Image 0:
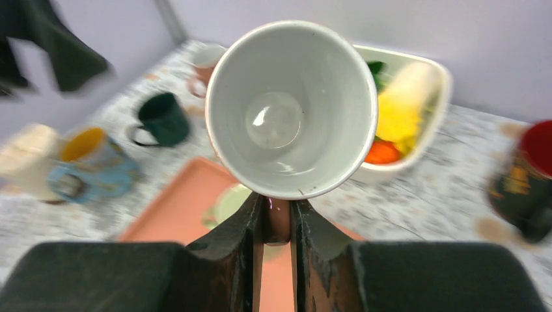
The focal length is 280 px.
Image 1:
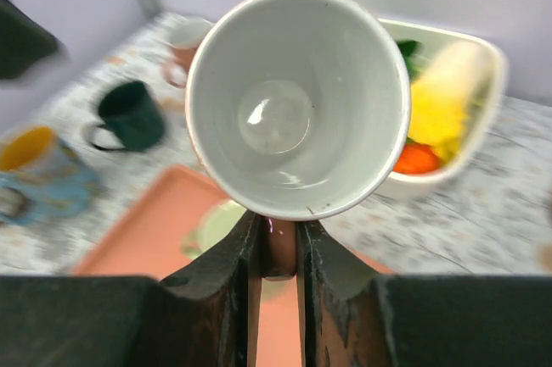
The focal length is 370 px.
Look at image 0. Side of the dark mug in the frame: left.
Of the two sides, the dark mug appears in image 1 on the left.
